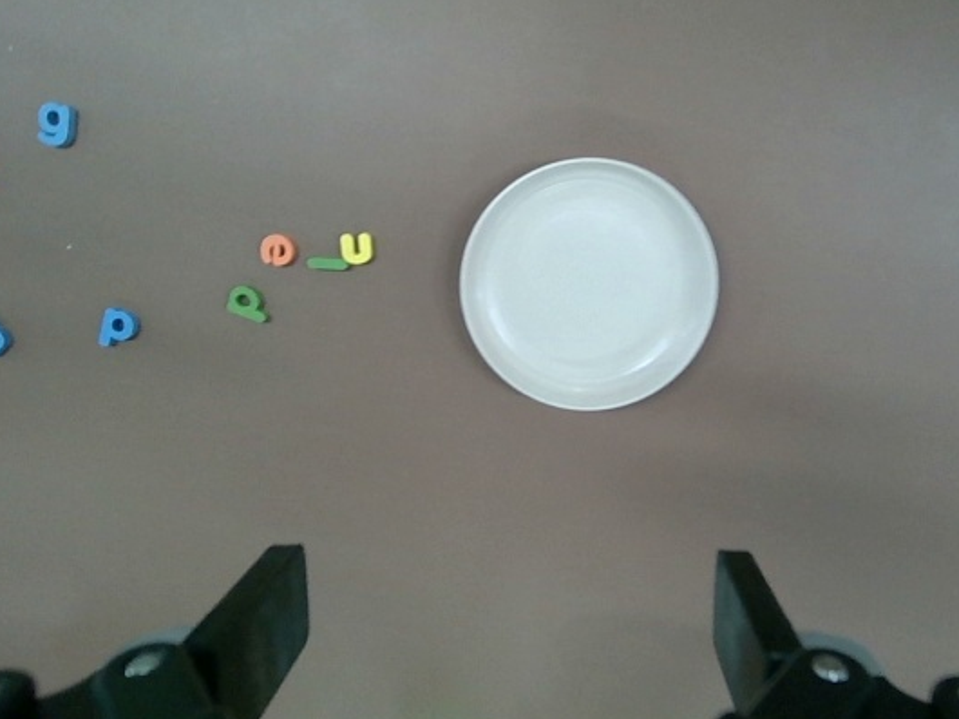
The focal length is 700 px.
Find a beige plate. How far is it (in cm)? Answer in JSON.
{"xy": [590, 281], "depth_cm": 56.6}
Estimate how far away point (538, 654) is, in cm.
63.2
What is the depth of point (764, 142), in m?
0.547
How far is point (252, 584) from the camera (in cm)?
12.7
